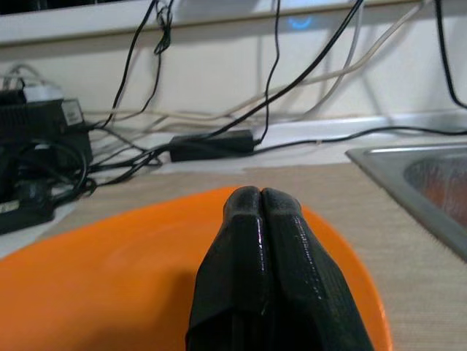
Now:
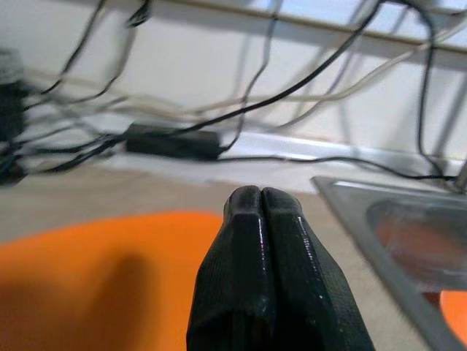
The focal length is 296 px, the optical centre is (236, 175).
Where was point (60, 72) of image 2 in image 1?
[111, 108]
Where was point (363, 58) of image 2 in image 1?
[374, 27]
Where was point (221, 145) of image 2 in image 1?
[254, 139]
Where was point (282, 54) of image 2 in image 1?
[294, 45]
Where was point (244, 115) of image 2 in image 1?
[268, 108]
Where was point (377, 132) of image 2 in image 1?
[408, 96]
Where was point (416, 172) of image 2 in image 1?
[462, 127]
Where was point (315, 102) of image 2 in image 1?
[334, 79]
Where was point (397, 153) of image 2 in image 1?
[436, 113]
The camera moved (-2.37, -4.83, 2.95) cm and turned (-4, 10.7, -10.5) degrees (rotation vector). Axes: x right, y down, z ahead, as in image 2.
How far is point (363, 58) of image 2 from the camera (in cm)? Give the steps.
Match in image 1: (374, 27)
Lens distortion: small
Without the rotation = (374, 27) rotated by (4, -10.7, 10.5) degrees = (340, 35)
Parallax in x = 340 − 363 = -23 px
Pixels from centre = 340 − 236 = 104 px
Depth = (focal length × move right − pixels from centre × move ahead) ÷ parallax = (296 × (-2.37) − 104 × 2.95) ÷ (-23) = (-701.52 − 306.8) ÷ (-23) = -1008.32 ÷ (-23) = 43.8 cm
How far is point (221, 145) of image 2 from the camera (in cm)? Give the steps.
Match in image 1: (254, 139)
Lens distortion: small
Without the rotation = (254, 139) rotated by (4, -10.7, 10.5) degrees = (207, 117)
Parallax in y = 117 − 145 = -28 px
Pixels from centre = 117 − 175 = -58 px
Depth = (focal length × move down − pixels from centre × move ahead) ÷ parallax = (296 × (-4.83) − (-58) × 2.95) ÷ (-28) = (-1429.68 − (-171.1)) ÷ (-28) = -1258.58 ÷ (-28) = 44.9 cm
